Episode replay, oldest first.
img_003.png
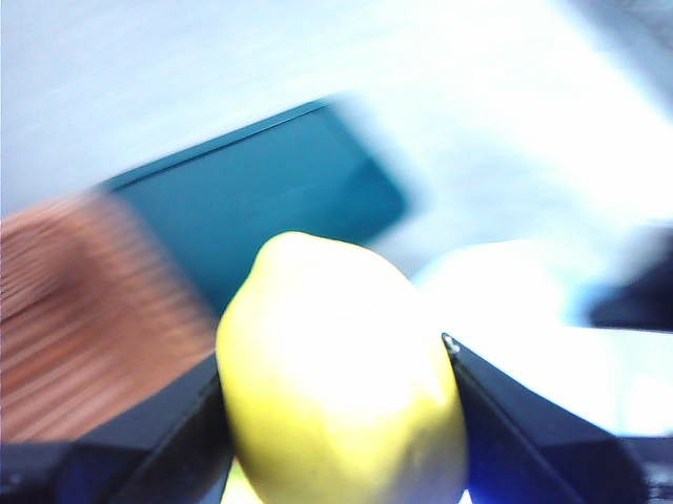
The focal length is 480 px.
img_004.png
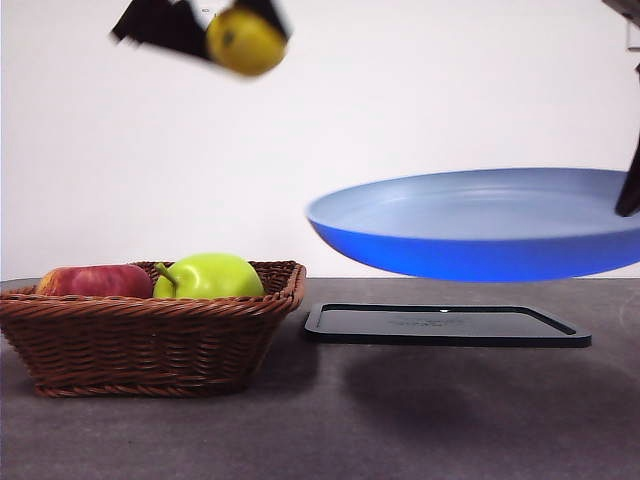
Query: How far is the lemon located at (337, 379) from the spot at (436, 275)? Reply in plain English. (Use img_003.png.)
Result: Estimated: 39.6 centimeters.
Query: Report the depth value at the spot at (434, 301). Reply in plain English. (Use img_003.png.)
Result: It's 45.5 centimeters away.
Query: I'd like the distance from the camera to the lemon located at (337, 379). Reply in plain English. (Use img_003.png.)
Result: Somewhere near 8.6 centimeters.
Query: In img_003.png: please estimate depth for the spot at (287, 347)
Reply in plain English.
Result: The spot at (287, 347) sits about 9.0 centimeters away.
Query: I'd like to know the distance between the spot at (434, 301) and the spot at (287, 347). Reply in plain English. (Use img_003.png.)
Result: Around 37.9 centimeters, point to point.
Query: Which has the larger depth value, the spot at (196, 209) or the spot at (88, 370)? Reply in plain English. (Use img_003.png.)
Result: The spot at (196, 209), I'd say.
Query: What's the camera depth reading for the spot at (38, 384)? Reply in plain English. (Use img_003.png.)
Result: 30.6 centimeters or so.
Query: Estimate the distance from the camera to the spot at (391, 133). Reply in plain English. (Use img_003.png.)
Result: 53.8 centimeters.
